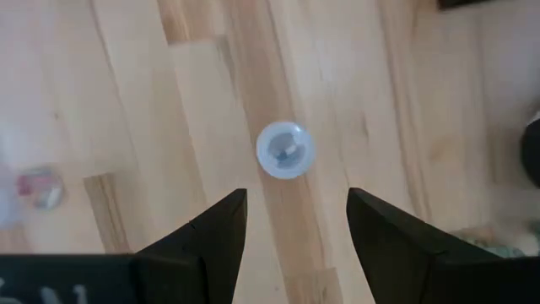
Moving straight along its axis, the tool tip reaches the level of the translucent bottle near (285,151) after 101 mm.
